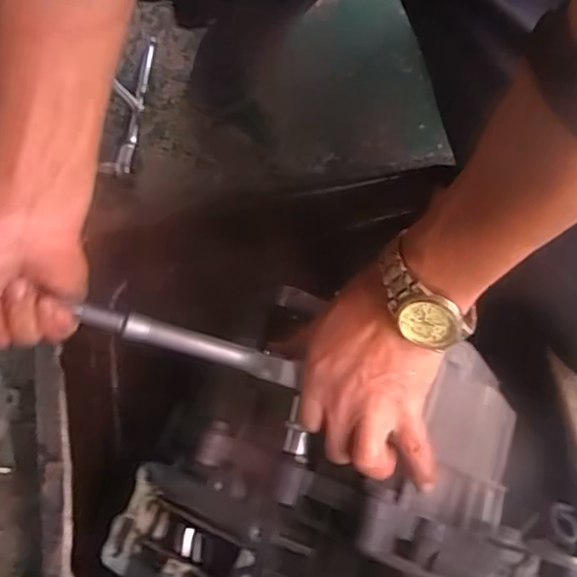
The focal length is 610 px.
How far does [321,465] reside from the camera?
1.354 ft

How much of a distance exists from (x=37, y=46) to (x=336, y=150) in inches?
15.89

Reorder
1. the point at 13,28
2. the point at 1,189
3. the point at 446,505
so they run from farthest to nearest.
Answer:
the point at 446,505
the point at 1,189
the point at 13,28

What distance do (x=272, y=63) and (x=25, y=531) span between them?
52.8 centimetres

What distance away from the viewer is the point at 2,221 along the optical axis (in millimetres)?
353

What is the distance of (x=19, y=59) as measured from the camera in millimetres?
319

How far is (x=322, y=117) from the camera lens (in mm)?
677

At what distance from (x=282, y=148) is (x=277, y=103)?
0.167 feet

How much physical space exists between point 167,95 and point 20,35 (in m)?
0.421

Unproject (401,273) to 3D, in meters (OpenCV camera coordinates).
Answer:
(0.067, -0.009, 0.353)

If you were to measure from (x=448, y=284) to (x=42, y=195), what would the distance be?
0.237m

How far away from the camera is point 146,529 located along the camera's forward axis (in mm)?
457

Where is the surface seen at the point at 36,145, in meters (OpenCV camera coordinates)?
(-0.140, -0.081, 0.348)

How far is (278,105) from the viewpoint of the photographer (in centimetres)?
66.8

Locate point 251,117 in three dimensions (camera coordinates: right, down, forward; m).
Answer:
(-0.041, -0.199, 0.701)

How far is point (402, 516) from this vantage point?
1.257 ft

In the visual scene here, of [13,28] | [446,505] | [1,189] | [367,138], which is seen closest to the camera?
[13,28]

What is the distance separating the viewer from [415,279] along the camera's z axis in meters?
0.346

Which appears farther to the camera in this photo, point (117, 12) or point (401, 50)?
point (401, 50)

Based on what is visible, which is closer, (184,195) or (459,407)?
(459,407)

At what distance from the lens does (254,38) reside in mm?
643

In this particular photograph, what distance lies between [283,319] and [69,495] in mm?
218

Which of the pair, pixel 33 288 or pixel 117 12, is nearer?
pixel 117 12
